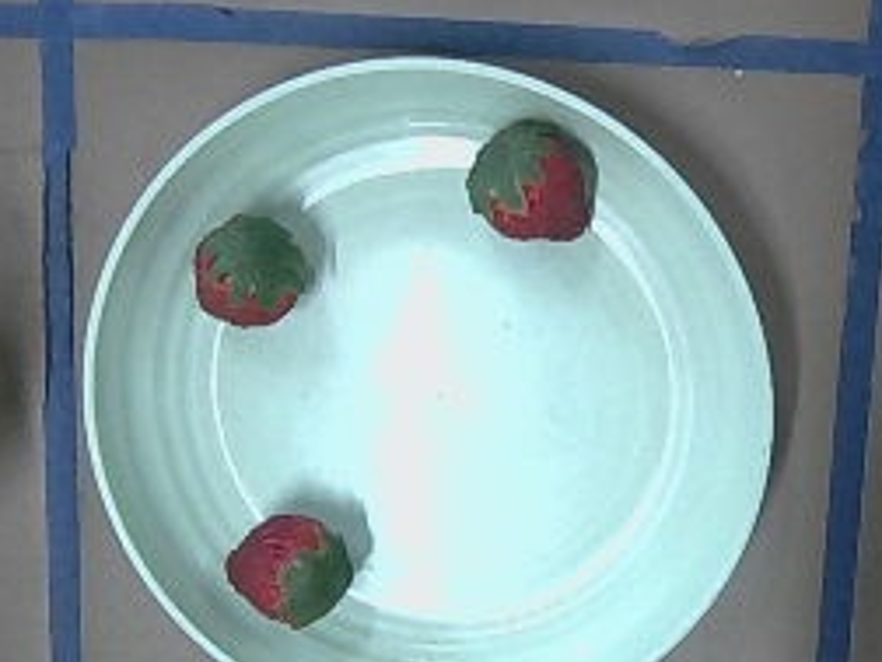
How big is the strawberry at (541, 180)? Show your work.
Actual size: about 3.6 cm
Endpoints: (467, 180), (596, 180)
Size in pixels = 596 - 467 = 129 px
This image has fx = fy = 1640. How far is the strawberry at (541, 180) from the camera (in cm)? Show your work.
Distance from the camera = focal length * actual size / size in pixels = 1640 * 3.6 / 129 = 45.8 cm
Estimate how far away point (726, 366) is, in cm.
47.3
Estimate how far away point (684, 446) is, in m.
0.48
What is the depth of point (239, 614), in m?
0.50
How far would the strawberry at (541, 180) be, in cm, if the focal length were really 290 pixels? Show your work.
Distance from the camera = focal length * actual size / size in pixels = 290 * 3.6 / 129 = 8.1 cm
